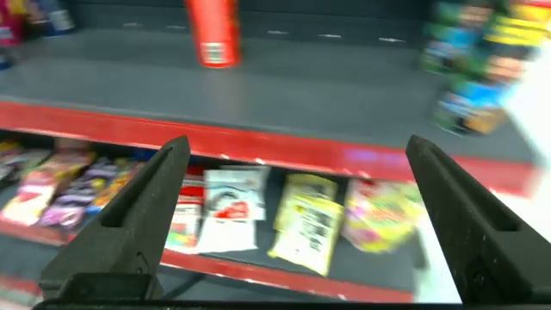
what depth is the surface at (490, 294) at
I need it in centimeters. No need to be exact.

The surface at (490, 294) sits about 7 centimeters away.

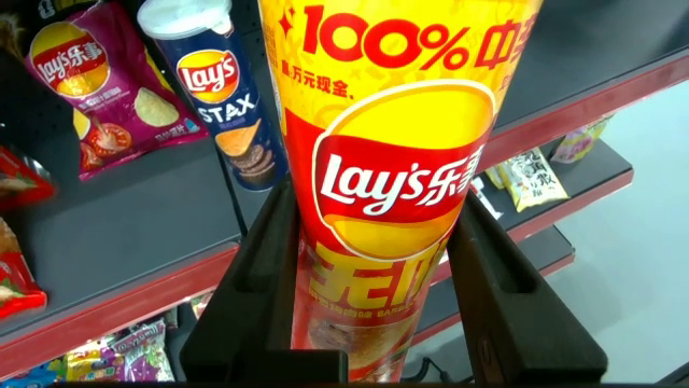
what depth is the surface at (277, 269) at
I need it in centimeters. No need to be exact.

The surface at (277, 269) sits about 8 centimeters away.

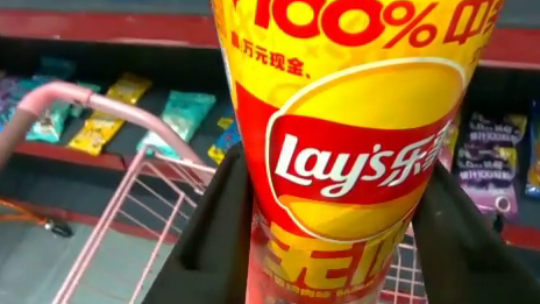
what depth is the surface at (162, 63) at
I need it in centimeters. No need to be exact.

The surface at (162, 63) sits about 102 centimeters away.

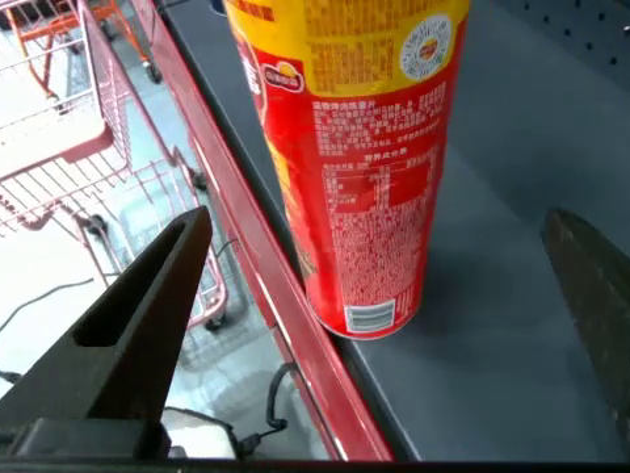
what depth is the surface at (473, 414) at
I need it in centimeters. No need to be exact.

The surface at (473, 414) sits about 21 centimeters away.

